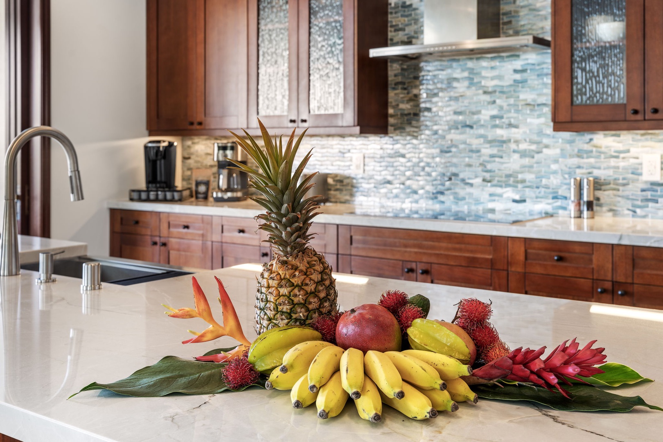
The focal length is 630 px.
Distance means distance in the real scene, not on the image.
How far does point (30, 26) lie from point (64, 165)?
878mm

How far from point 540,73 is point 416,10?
0.88m

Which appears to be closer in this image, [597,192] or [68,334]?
[68,334]

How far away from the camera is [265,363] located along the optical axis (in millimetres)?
968

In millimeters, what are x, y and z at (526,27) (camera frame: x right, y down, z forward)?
(1083, -1074, 3473)

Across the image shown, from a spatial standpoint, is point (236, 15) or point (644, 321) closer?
point (644, 321)

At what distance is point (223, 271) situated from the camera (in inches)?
81.0

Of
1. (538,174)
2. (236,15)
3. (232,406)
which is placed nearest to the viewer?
(232,406)

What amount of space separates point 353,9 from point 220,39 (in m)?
1.09

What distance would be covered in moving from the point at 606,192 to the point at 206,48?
2774 millimetres

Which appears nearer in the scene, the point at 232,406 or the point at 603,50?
the point at 232,406

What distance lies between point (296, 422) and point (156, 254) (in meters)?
3.61

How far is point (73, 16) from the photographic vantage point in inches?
160

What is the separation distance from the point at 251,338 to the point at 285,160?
415 millimetres

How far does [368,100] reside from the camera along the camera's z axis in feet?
12.4

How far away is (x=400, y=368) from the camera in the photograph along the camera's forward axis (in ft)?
2.90

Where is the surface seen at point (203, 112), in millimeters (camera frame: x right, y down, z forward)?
(-904, -763, 4406)

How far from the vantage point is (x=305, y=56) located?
3.88 metres

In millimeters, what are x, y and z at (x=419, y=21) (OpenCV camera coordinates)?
(540, -1223, 3824)

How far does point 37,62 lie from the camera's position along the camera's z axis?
153 inches

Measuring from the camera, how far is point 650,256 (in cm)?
261

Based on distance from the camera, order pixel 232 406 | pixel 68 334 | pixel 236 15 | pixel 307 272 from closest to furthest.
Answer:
pixel 232 406 < pixel 307 272 < pixel 68 334 < pixel 236 15

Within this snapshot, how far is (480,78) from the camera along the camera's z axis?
3.64m
